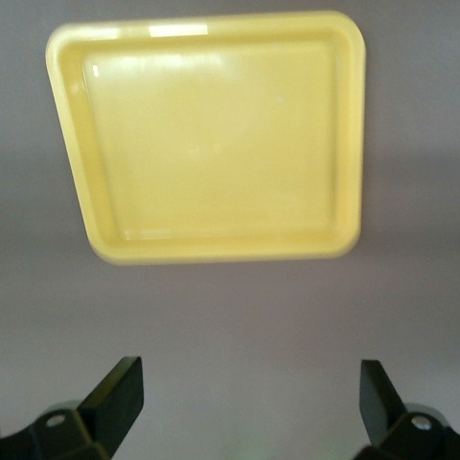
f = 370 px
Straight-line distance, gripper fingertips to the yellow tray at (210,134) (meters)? 0.331
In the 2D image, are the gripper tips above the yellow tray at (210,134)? no
